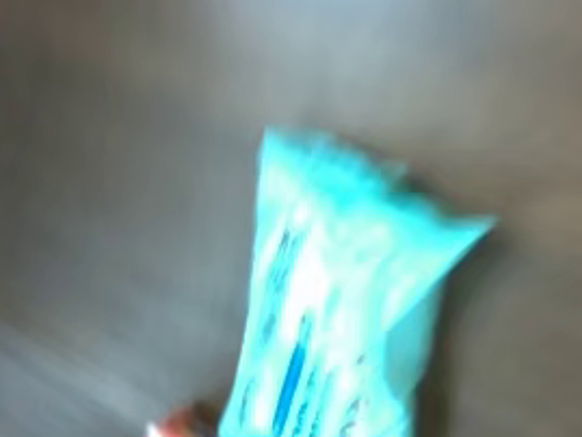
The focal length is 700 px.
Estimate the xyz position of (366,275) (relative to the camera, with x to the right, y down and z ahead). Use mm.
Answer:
(25, 18, 223)

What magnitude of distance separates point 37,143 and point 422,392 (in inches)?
7.78

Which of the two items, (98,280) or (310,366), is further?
(98,280)

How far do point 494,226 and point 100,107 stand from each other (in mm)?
169

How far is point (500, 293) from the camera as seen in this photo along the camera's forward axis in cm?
23.0

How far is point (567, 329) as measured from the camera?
22.1 centimetres

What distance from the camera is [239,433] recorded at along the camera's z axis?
26.5 cm

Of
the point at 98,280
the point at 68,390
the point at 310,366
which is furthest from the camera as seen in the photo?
the point at 68,390

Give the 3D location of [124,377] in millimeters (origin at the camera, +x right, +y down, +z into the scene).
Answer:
(-74, 72, 326)

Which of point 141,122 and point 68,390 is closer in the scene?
point 141,122

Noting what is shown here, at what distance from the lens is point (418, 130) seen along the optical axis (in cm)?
23.4

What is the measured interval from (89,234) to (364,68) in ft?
0.489

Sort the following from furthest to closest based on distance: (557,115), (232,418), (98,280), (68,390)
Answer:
(68,390) > (98,280) > (232,418) > (557,115)

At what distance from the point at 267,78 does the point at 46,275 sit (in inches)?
5.93

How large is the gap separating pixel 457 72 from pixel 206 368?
0.162m

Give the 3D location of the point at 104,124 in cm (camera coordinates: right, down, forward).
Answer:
(-7.5, -3.9, 30.1)

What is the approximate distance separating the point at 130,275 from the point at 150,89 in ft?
0.264

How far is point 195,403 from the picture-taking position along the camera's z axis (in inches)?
12.15

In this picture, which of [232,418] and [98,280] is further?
[98,280]

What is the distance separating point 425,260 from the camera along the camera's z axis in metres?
0.214

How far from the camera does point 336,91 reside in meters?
0.246

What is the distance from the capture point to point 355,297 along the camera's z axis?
227 mm

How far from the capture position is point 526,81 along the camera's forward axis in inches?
8.37
